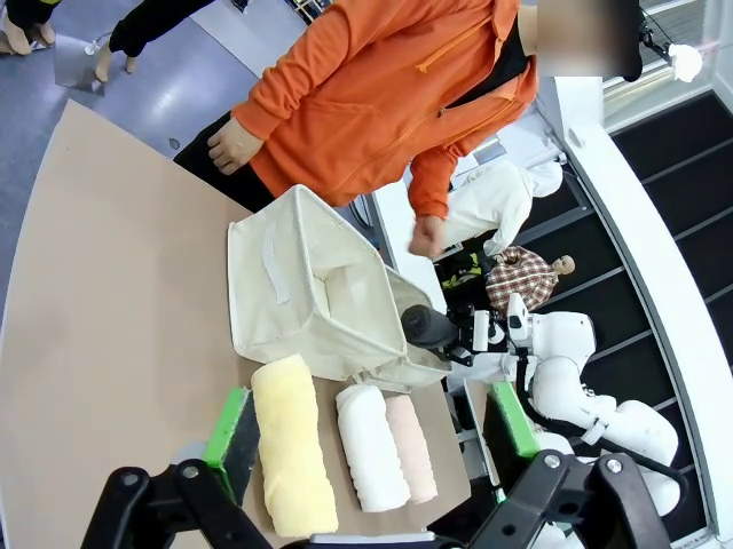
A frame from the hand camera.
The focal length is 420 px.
(1) Which is closer: the point at x=228, y=353, the point at x=676, y=402?
Solution: the point at x=228, y=353
(2) Tell me how far into the scene the point at x=251, y=339 sits, measured from the camera.
Solution: around 52.4 centimetres
(3) How far is the point at x=251, y=339 to the point at x=661, y=235?
Solution: around 430.2 centimetres
(4) Checking: how far is the point at x=448, y=442 from my camera right now?
Solution: around 110.8 centimetres
(5) the depth at the point at x=241, y=45?
Solution: around 268.9 centimetres
